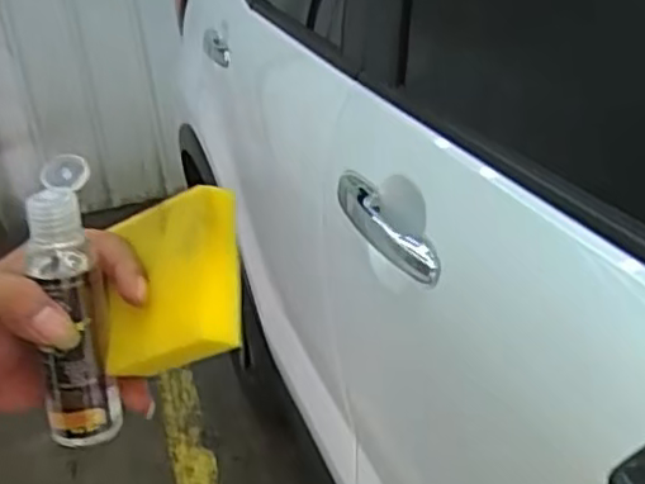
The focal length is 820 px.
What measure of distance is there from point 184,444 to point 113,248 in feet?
5.897

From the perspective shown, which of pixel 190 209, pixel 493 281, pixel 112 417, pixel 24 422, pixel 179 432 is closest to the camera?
pixel 190 209

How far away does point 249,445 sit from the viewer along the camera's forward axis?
1987 millimetres

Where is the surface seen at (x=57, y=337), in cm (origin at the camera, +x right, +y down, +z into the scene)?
(-12.0, 4.3, 37.3)

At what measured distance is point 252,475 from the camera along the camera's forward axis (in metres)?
1.949

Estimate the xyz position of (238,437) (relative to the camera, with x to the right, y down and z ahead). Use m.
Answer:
(-0.206, 0.482, 2.013)

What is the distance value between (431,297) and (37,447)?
109.0 cm

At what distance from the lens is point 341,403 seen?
1525mm

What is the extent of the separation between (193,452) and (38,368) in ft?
5.636

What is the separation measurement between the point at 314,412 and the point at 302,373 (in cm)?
11.8

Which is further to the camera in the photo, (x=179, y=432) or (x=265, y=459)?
(x=179, y=432)

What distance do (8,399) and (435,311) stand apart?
3.395ft

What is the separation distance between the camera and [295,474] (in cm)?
186.8

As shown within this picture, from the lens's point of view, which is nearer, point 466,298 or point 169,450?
point 466,298

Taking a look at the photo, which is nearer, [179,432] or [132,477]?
[132,477]

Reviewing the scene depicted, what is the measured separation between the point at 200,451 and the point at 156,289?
5.734 feet

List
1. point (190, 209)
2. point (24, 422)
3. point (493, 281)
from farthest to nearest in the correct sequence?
point (24, 422)
point (493, 281)
point (190, 209)

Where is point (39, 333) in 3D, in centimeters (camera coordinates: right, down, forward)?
(-12.8, 4.2, 37.1)

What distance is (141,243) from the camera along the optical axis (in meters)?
0.403

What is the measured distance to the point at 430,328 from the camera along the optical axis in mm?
1401

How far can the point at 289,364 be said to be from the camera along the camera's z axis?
1.720 meters

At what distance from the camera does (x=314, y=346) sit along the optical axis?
169.5 cm

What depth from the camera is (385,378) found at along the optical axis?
1.452m
